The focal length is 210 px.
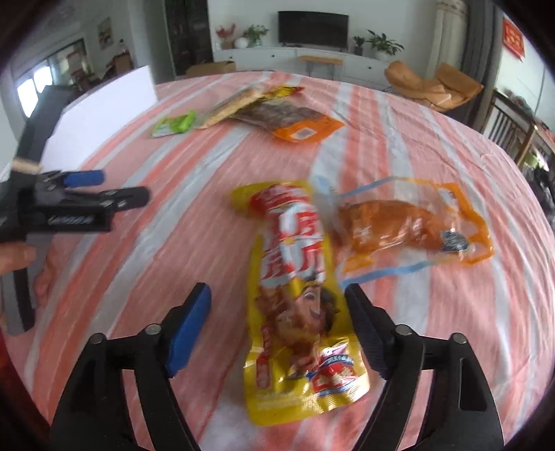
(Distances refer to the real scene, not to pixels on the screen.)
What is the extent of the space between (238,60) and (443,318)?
313.3cm

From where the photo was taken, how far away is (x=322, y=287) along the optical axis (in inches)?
3.95

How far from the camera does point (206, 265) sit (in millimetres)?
131

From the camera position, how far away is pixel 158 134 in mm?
246

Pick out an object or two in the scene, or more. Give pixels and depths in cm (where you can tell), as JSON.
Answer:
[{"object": "clear orange-edged pack", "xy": [412, 229]}, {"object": "long yellow snack pack", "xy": [295, 299], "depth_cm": 9.4}]

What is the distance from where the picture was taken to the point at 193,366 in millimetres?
92

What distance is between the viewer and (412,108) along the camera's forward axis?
1.051 feet

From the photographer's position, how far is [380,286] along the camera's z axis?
11.7 centimetres

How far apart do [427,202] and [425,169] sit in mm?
60

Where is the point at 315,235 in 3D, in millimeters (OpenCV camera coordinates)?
(23, 3, 118)

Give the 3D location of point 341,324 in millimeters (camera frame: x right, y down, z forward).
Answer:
(32, 45, 92)

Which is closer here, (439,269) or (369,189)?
(439,269)

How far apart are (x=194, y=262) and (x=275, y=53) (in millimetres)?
2835

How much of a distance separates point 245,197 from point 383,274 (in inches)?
4.26

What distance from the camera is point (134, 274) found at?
126mm

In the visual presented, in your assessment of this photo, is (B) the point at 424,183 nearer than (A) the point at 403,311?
No

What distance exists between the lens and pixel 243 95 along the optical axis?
22.3cm
